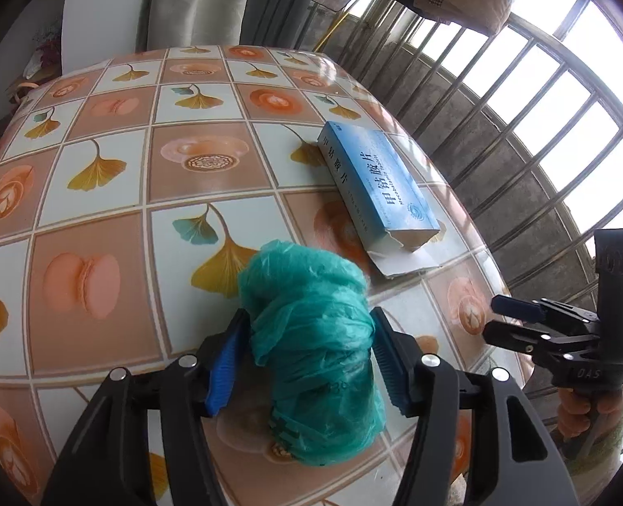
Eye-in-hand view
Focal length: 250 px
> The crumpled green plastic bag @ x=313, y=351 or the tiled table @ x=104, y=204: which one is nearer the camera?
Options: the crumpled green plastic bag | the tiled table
the crumpled green plastic bag
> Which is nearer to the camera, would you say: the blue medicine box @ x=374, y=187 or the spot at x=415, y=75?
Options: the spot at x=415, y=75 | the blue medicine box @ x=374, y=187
the blue medicine box @ x=374, y=187
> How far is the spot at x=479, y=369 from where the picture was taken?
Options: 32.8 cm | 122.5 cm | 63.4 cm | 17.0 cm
17.0 cm
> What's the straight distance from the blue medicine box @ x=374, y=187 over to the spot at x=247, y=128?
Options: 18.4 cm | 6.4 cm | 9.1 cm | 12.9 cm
12.9 cm
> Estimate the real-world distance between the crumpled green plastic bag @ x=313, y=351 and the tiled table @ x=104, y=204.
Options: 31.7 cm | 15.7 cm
15.7 cm
